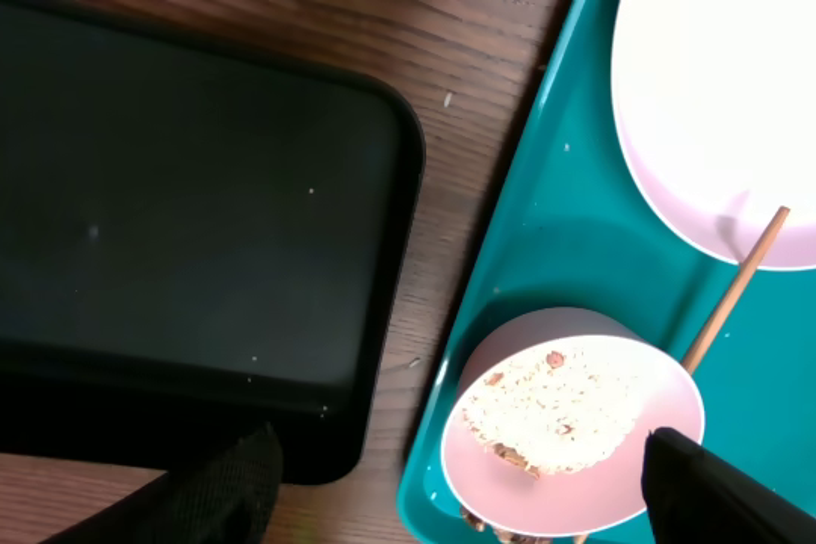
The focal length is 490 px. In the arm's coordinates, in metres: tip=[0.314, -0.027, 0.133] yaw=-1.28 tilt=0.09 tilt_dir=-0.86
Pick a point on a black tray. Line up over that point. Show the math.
Black tray: pixel (162, 227)
Going straight down, the gripper lands at: (438, 222)
Offset right in the picture ≈ -0.120 m
Offset up in the picture ≈ 0.000 m
Picture right, in the arm's axes = (cos(yaw), sin(yaw)) = (cos(-1.28), sin(-1.28)) = (0.287, -0.958)
Picture up, in the arm's axes = (-sin(yaw), cos(yaw)) = (0.958, 0.287)
Move = offset right * picture right + offset up * picture up = -0.120 * (0.287, -0.958) + 0.000 * (0.958, 0.287) = (-0.034, 0.115) m
New position = tip + move = (0.314, -0.027) + (-0.034, 0.115) = (0.280, 0.088) m
Distance to move = sqrt((-0.034)^2 + 0.115^2) = 0.120 m
Lined up to begin with (within 0.02 m)? 0.120 >= 0.02, so no
